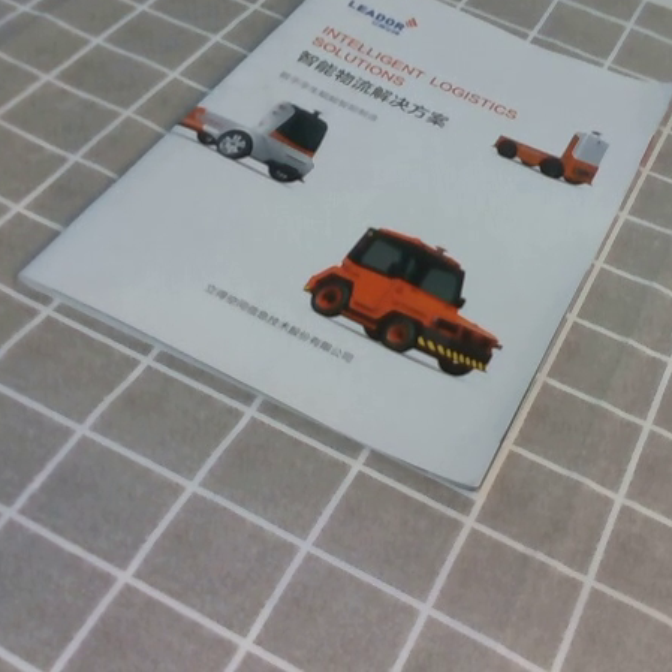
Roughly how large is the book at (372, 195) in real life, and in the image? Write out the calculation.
True size ≈ 21.4 cm
Edge pixels: (191, 109), (574, 292)
Size in the image = sqrt((574 - 191)^2 + (292 - 109)^2) = 424 px
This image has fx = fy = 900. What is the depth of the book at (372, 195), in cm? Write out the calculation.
Distance from the camera = focal length * true size / size in the image = 900 * 21.4 / 424 = 45.4 cm
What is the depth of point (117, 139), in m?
0.448
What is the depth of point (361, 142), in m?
0.469
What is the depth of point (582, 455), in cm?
37.4
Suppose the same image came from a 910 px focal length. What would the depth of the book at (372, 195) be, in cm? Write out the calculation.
Distance from the camera = focal length * true size / size in the image = 910 * 21.4 / 424 = 45.9 cm
